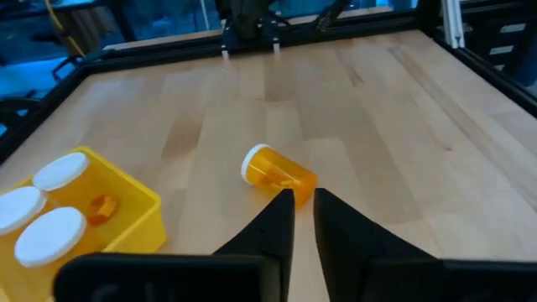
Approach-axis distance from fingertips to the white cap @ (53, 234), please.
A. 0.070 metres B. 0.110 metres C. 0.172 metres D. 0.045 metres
A.

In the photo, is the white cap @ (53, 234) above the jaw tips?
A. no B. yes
A.

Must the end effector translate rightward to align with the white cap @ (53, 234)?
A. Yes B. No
B.

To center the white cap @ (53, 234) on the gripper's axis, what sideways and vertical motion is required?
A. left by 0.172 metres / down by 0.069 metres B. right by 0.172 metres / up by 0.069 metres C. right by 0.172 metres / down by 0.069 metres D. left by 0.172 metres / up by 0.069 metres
A.

